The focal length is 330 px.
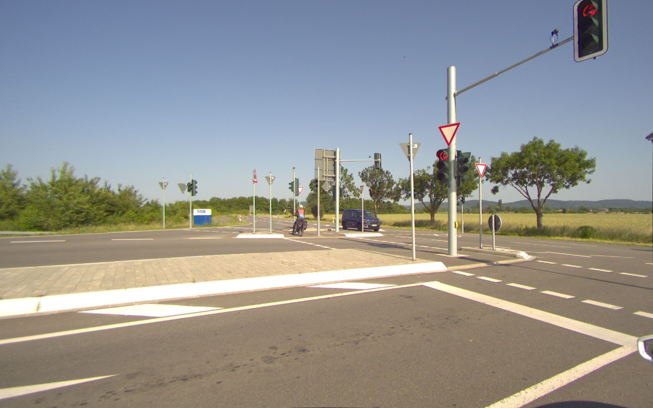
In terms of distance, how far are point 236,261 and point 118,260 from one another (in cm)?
259

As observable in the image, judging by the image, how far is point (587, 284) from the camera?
22.0 feet

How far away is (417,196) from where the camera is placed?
4905cm

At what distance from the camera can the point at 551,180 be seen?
3579cm

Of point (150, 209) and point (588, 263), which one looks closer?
point (588, 263)

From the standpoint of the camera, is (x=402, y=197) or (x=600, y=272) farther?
(x=402, y=197)

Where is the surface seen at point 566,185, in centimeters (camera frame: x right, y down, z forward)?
(2441, -205, 3449)

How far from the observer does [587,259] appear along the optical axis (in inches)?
400

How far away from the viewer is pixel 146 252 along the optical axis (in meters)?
9.83

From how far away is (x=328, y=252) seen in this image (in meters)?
9.77

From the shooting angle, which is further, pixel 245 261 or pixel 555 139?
pixel 555 139

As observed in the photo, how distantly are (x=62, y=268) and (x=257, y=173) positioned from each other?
38.0ft

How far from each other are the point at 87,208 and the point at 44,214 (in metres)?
4.64

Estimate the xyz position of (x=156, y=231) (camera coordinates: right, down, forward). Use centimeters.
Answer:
(-872, 123, 1697)

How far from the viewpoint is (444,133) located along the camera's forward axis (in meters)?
11.2

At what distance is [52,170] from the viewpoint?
90.5ft

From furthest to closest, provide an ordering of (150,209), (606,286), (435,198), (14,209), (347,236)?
(435,198), (150,209), (14,209), (347,236), (606,286)

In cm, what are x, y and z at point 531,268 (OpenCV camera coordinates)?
(514, 150, 850)

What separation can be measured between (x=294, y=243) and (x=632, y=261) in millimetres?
11070

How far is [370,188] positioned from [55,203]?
4377 cm

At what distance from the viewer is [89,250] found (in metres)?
9.76

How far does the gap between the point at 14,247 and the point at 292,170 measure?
1468 cm

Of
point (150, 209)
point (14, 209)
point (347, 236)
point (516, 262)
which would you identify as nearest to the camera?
point (516, 262)
